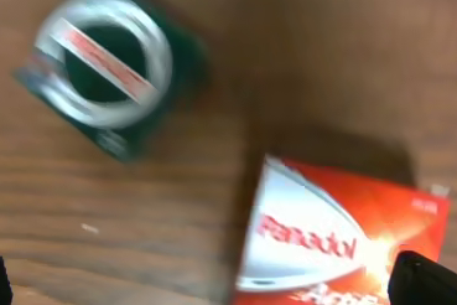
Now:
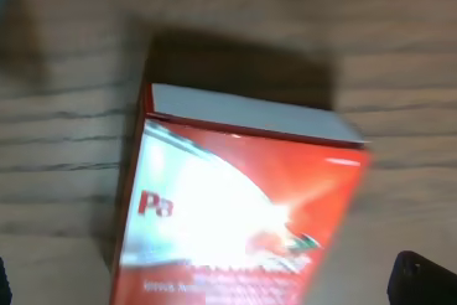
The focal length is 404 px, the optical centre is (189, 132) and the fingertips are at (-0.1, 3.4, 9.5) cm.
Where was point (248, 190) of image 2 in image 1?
[347, 224]
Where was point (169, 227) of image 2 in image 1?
[281, 252]
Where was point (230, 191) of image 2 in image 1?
[333, 222]
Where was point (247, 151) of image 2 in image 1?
[344, 188]
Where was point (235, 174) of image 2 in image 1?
[336, 207]
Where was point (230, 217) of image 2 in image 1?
[333, 249]
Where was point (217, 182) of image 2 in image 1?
[321, 213]
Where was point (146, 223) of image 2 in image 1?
[264, 245]
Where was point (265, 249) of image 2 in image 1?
[366, 290]
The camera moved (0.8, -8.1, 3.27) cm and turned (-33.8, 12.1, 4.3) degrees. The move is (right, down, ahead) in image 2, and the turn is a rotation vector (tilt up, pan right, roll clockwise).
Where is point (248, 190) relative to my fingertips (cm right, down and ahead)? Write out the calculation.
Same point in image 1: (347, 224)
Lens distortion: small
With the camera's turn undone = (347, 224) rotated by (33.8, -12.1, -4.3) degrees = (255, -31)
Shift in y = -31 − 190 = -221 px
Pixels from centre = -31 − 132 = -163 px
Depth = (focal length × move down − pixels from centre × move ahead) ÷ shift = (404 × (-8.1) − (-163) × 3.27) ÷ (-221) = (-3272.4 − (-533.01)) ÷ (-221) = -2739.39 ÷ (-221) = 12.4 cm
Right of the camera = (x − centre x) × depth ÷ focal length = (248 − 189) × 12.4 ÷ 404 = 1.8 cm
Down from the camera = (y − centre y) × depth ÷ focal length = (190 − 132) × 12.4 ÷ 404 = 1.8 cm
Offset = (right, down, depth) − fingertips = (1.8, 1.8, 12.4) − (-0.1, 3.4, 9.5) = (1.9, -1.6, 2.9) cm
Between the fingers? no
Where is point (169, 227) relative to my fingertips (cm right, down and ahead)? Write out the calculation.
Same point in image 1: (281, 252)
Lens distortion: small
With the camera's turn undone = (281, 252) rotated by (33.8, -12.1, -4.3) degrees = (191, 2)
Shift in y = 2 − 227 = -225 px
Pixels from centre = 2 − 132 = -130 px
Depth = (focal length × move down − pixels from centre × move ahead) ÷ shift = (404 × (-8.1) − (-130) × 3.27) ÷ (-225) = (-3272.4 − (-425.1)) ÷ (-225) = -2847.3 ÷ (-225) = 12.7 cm
Right of the camera = (x − centre x) × depth ÷ focal length = (169 − 189) × 12.7 ÷ 404 = -0.6 cm
Down from the camera = (y − centre y) × depth ÷ focal length = (227 − 132) × 12.7 ÷ 404 = 3.0 cm
Offset = (right, down, depth) − fingertips = (-0.6, 3.0, 12.7) − (-0.1, 3.4, 9.5) = (-0.5, -0.4, 3.2) cm
Between the fingers? no
